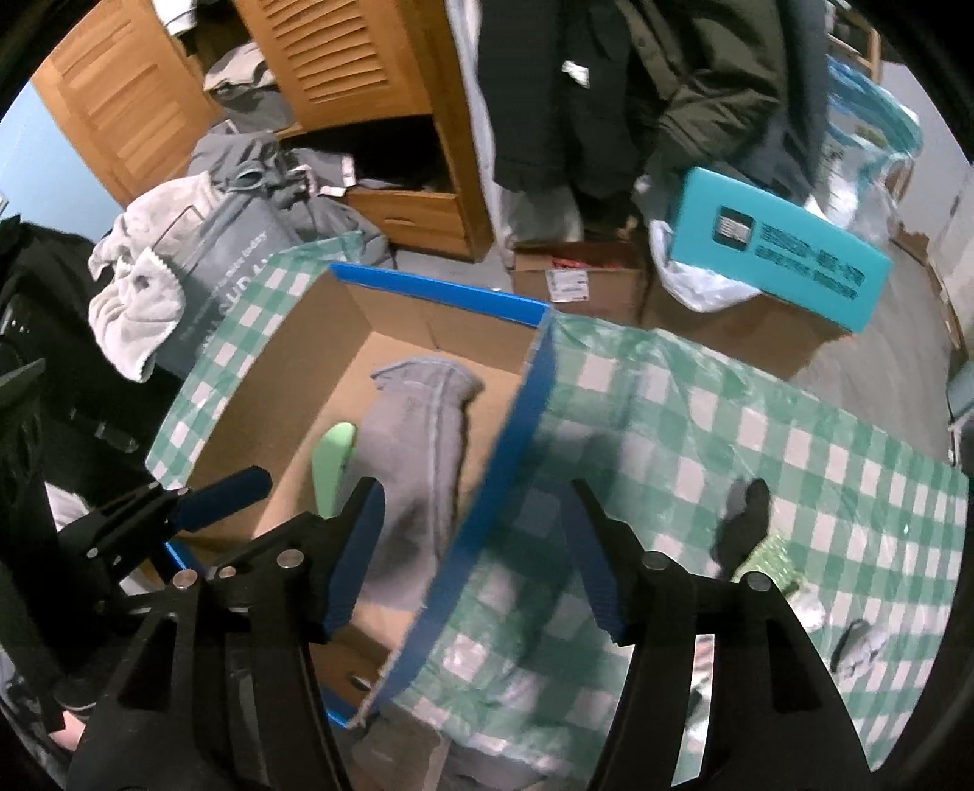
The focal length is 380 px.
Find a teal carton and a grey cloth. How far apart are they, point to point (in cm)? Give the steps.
Teal carton: at (732, 229), depth ~ 35.5 cm
Grey cloth: at (411, 435), depth ~ 29.1 cm
Difference in the image plane ~ 44.5 cm
Depth difference = 35.5 - 29.1 = 6.4 cm
Distance = sqrt(difference in the image plane**2 + depth difference**2) = sqrt(44.5**2 + 6.4**2) = 45.0 cm
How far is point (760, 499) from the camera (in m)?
0.210
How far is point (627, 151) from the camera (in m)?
0.419
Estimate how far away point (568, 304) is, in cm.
71.5
